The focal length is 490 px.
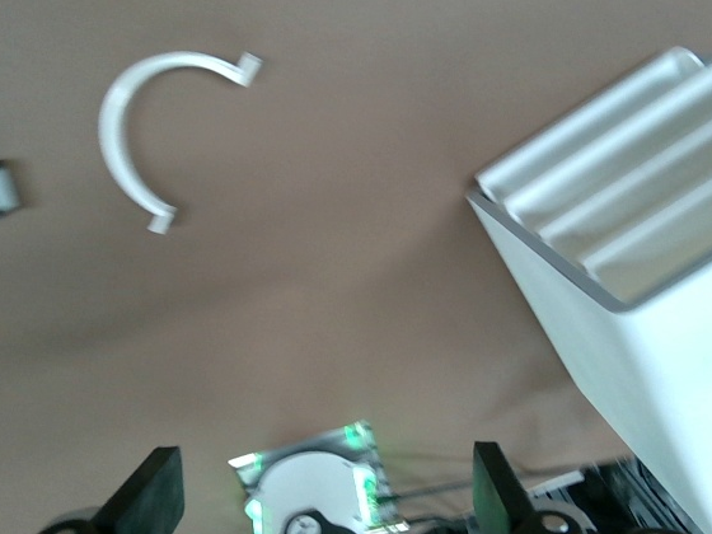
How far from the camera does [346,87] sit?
0.493 meters

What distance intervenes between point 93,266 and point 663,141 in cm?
59.9

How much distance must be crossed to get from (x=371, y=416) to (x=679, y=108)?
507 mm

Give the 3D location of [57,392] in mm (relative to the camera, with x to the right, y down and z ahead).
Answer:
(-354, 149, 583)

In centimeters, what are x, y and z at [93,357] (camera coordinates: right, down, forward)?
(-30.5, 10.6, 57.2)

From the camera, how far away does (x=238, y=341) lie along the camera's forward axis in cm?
59.5

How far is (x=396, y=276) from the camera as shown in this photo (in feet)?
1.947

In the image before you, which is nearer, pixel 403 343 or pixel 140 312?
pixel 140 312

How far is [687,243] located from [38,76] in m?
0.555

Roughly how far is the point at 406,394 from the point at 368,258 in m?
0.215

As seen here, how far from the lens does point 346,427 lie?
2.230ft

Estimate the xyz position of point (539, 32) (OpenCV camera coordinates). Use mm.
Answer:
(188, -241, 500)

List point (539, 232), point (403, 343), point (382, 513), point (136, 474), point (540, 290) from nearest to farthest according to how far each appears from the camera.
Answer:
point (136, 474)
point (539, 232)
point (540, 290)
point (403, 343)
point (382, 513)

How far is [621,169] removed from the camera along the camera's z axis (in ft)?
1.589

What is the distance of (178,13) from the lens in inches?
17.42

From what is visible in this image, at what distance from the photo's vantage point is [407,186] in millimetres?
548

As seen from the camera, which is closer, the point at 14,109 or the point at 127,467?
the point at 14,109

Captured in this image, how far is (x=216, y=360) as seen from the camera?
0.601 metres

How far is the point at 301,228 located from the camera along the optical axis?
21.57 inches

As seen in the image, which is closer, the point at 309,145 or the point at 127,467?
the point at 309,145

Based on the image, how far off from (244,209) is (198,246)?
65 millimetres

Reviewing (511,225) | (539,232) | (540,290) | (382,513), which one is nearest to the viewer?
(539,232)

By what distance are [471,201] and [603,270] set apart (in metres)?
0.209
